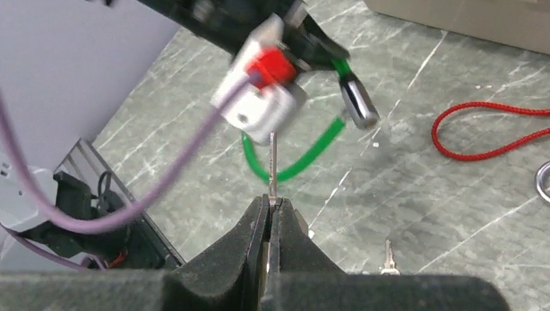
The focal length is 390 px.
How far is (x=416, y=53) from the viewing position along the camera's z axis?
45.9 cm

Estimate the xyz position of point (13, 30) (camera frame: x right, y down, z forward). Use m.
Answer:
(-0.422, -0.203, 0.637)

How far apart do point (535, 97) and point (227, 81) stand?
30.9cm

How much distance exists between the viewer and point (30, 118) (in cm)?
70.9

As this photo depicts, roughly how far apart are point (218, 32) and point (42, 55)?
53.8cm

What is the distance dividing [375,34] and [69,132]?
1.970ft

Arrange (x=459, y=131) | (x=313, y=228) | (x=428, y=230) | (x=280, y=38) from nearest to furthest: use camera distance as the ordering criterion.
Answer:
1. (x=280, y=38)
2. (x=428, y=230)
3. (x=459, y=131)
4. (x=313, y=228)

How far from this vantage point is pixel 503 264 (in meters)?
0.32

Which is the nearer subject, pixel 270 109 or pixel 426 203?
pixel 270 109

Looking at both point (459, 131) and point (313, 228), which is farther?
point (313, 228)

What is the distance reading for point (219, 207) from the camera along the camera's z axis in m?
0.52

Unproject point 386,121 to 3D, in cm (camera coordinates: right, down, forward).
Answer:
(12.8, -3.9, 44.2)

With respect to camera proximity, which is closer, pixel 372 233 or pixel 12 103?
pixel 372 233

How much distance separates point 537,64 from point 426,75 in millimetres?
108

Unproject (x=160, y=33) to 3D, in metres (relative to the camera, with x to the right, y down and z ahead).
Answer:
(-0.231, -0.246, 0.792)

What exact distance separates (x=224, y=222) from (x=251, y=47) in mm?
315

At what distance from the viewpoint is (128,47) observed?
76.5cm

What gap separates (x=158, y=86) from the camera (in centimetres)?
72.4

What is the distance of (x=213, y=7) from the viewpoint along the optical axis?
274mm

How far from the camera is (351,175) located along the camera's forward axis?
43.7 centimetres

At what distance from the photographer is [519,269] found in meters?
0.32

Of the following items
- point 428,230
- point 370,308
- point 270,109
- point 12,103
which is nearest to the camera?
point 370,308

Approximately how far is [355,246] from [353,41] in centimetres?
27.6
